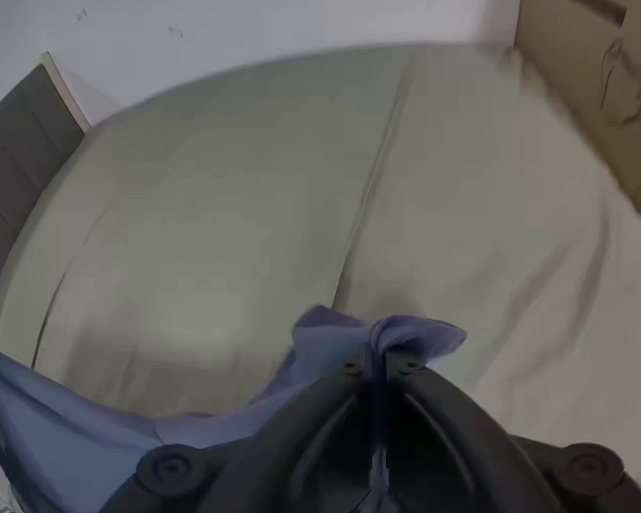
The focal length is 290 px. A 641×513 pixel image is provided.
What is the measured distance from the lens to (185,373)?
0.273 m

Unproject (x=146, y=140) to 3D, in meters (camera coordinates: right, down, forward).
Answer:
(-0.419, -0.253, 0.584)

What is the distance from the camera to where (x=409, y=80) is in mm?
462

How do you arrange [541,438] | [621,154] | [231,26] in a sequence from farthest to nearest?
[231,26]
[621,154]
[541,438]

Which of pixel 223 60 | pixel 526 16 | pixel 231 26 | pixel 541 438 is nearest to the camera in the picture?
pixel 541 438

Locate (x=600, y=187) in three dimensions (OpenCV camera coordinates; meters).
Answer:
(0.368, -0.085, 0.256)

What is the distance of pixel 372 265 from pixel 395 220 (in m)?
0.060

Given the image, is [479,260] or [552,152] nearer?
[479,260]

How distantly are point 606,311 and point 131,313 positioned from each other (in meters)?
0.537

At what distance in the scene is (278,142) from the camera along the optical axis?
1.416ft

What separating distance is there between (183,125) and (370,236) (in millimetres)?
514

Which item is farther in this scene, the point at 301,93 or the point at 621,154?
the point at 301,93

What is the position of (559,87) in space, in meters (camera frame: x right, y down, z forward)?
(0.451, -0.326, 0.367)

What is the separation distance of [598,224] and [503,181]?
13.5 cm

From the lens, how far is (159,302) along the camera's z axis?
326 millimetres

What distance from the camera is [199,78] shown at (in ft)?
2.423

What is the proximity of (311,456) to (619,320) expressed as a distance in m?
0.318

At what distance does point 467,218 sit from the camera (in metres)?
0.286

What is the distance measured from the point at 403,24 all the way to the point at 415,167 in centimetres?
51.2

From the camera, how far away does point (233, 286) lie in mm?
312

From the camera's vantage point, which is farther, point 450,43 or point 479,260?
point 450,43

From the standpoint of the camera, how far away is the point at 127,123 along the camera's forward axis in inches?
28.12

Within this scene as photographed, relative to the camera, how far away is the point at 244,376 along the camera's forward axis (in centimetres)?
25.9
